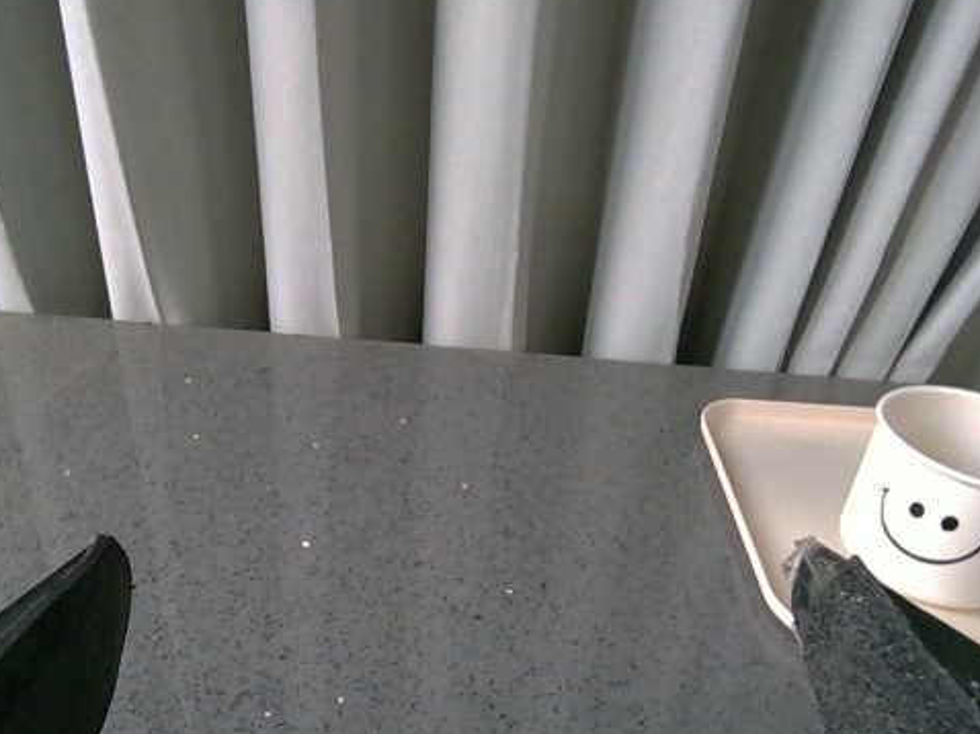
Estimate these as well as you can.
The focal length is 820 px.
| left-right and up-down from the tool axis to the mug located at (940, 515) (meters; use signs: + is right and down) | +0.26, +0.18 |
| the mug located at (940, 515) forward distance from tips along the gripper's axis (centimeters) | 23 |
